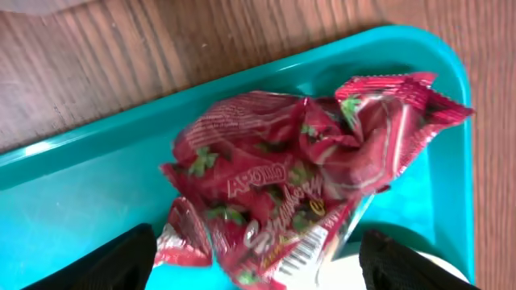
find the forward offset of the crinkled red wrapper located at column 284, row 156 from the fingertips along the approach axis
2.0cm.
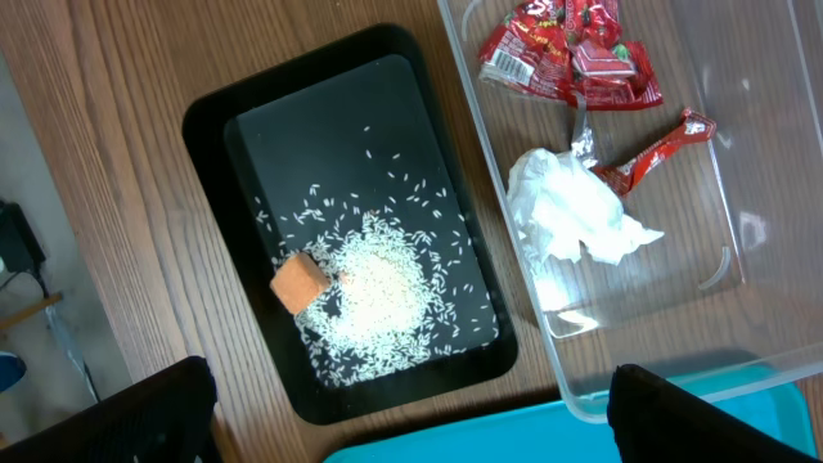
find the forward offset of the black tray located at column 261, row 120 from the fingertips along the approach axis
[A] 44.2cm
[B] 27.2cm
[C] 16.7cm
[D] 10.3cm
B
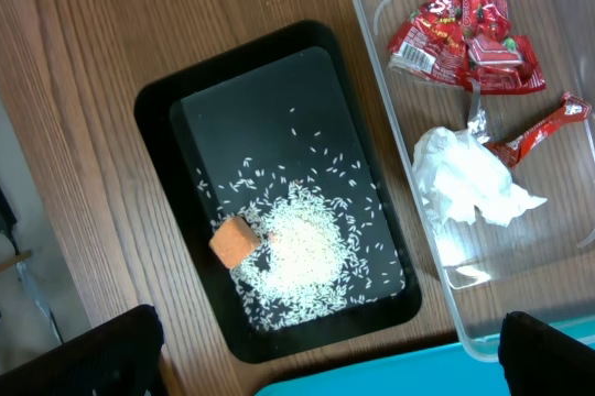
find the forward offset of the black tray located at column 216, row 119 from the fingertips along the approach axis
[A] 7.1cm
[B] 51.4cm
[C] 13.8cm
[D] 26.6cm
D
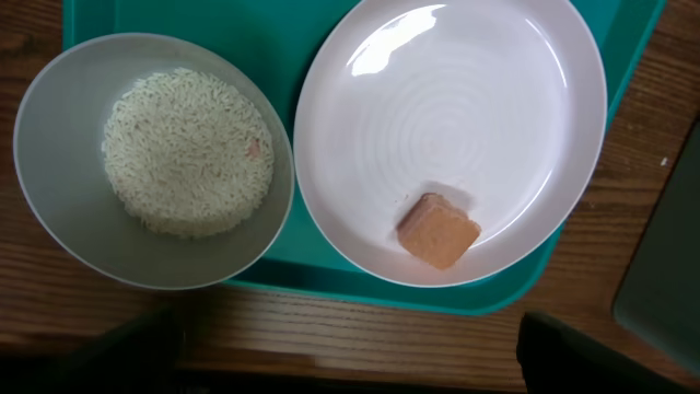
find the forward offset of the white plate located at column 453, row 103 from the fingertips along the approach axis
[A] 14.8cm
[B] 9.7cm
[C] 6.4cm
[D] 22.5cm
A
